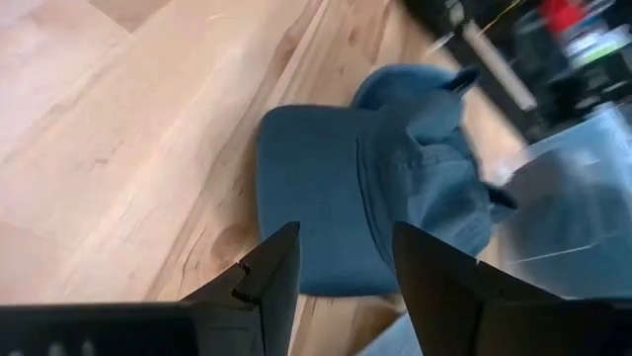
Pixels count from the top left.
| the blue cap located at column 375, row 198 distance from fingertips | 114 mm |
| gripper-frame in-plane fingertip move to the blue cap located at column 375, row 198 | right: 26 mm; down: 35 mm |
